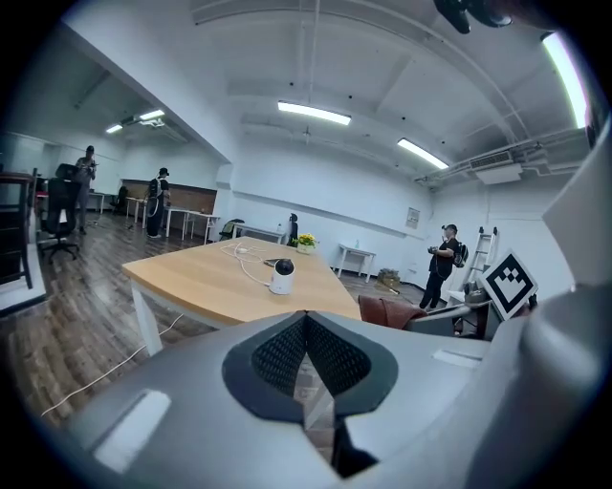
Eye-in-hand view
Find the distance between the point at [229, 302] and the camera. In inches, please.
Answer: I'd estimate 13.3 inches.
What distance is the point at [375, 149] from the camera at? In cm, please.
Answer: Depth: 296.4 centimetres.
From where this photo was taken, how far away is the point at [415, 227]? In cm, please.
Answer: That's 357.6 centimetres.
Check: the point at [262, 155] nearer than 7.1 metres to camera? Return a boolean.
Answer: True
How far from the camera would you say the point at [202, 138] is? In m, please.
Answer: I'd say 1.908 metres.
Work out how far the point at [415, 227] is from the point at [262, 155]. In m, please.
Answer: Best guess: 4.642 metres.
